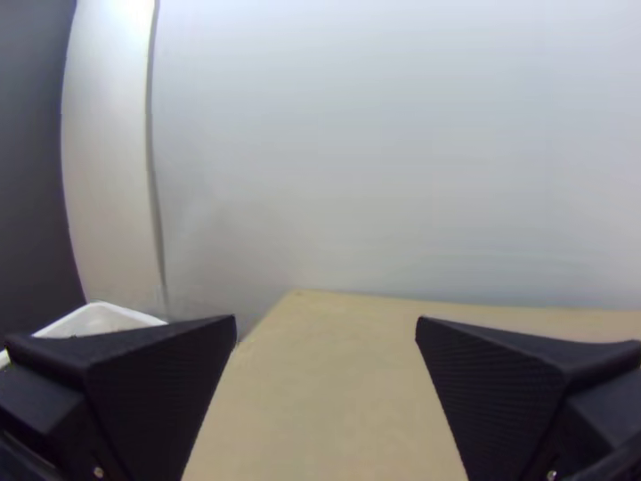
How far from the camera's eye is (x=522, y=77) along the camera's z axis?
1.352 feet

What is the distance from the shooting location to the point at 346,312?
1.797ft

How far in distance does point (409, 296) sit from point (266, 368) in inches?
12.67

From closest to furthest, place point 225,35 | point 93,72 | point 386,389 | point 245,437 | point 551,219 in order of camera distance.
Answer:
1. point 245,437
2. point 386,389
3. point 551,219
4. point 225,35
5. point 93,72

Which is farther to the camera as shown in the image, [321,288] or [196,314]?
[196,314]

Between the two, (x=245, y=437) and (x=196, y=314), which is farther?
(x=196, y=314)

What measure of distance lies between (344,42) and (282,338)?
0.534 metres

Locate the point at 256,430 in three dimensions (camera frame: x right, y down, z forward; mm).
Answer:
(-70, 207, 284)

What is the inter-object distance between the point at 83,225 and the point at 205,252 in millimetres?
605

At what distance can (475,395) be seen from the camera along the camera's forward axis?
0.216 ft

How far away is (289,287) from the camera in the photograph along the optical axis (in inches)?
25.63

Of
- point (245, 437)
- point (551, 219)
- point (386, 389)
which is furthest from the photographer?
point (551, 219)

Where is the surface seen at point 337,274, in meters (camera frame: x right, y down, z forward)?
(0.035, 0.069, 0.615)

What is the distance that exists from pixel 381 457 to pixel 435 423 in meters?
0.077

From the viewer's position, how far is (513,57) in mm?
404

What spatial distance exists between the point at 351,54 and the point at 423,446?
0.604 meters

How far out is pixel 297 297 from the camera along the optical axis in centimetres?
60.8

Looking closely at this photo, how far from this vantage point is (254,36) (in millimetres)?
525

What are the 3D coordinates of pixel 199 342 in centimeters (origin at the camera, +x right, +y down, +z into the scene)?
(-3.5, 2.9, 8.0)

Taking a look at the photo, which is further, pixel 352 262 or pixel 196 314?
pixel 196 314

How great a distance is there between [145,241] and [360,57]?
28.09 inches

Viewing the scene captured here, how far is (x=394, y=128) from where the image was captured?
0.507m

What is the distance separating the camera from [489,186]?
1.618 ft
